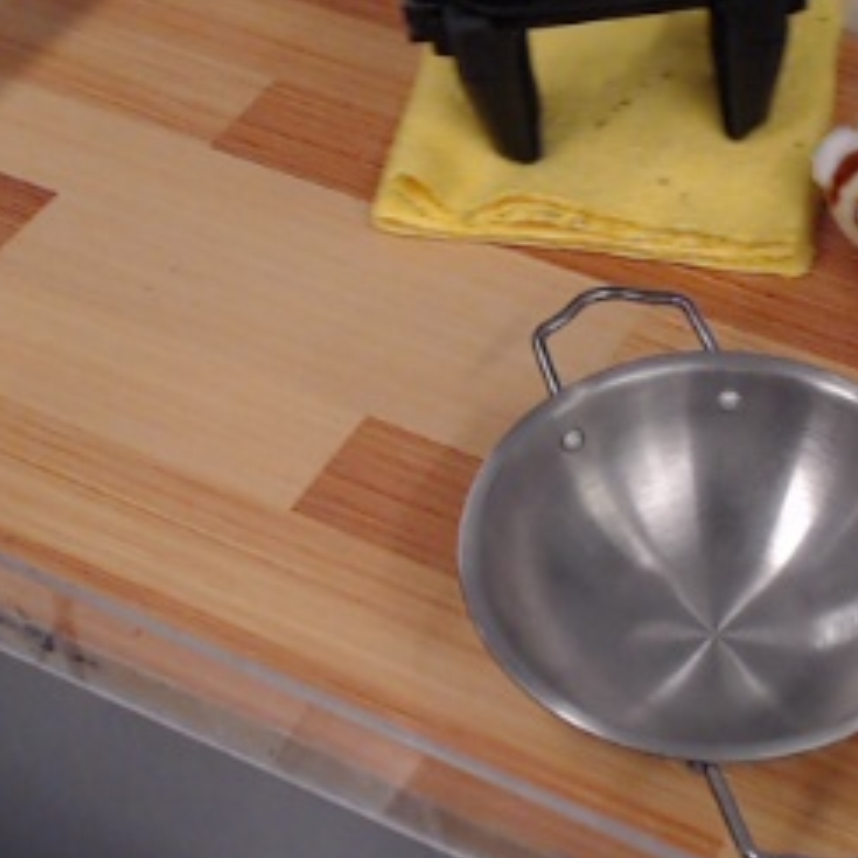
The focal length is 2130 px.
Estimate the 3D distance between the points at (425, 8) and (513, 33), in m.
0.022
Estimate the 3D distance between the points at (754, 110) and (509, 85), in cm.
6.1
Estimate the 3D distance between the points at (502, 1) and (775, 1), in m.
0.064
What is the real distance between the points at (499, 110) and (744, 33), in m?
0.063
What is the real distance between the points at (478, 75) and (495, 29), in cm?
1.5
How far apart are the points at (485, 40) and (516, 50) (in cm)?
0.8
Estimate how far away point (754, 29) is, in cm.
50.2
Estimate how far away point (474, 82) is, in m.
0.508
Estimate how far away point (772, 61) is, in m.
0.510
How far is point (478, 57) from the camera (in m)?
0.503
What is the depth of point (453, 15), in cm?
49.5
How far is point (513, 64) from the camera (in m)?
0.505
